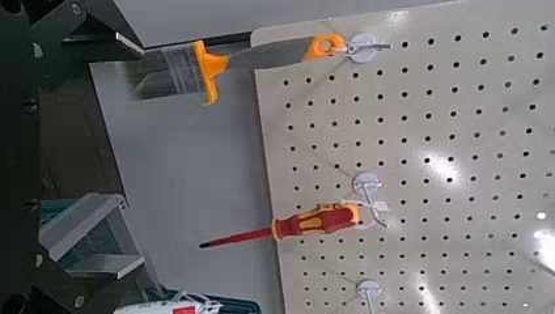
What is the distance between the camera and the point at <299, 225>?
1: 31.6 cm
2: 55.6 cm
1
What is the distance between the camera and the point at <262, 105>?
1: 37.6 cm
2: 18.1 cm
1
What is the distance between the camera and the point at <211, 147>?
1: 43.3 cm
2: 29.0 cm
3: 13.0 cm
4: 19.5 cm
1
What is the distance between the camera and the point at <452, 94>?
1: 34.2 cm
2: 55.4 cm
3: 21.0 cm
1
